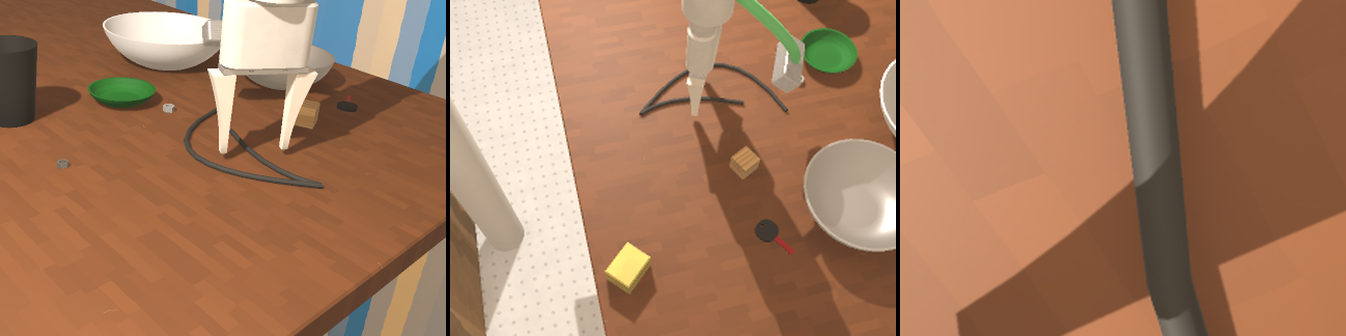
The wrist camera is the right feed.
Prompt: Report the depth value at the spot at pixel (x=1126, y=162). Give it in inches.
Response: Close to 4.3 in.

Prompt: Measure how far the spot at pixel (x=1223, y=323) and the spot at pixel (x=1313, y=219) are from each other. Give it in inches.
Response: Straight line: 0.8 in.

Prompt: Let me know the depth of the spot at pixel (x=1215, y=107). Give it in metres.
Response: 0.104 m from the camera.

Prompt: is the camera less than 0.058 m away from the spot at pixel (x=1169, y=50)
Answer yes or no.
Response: no

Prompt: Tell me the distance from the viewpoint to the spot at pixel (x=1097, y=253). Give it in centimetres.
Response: Its depth is about 11.7 cm.

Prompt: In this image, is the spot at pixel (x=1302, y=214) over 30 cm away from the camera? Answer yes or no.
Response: no

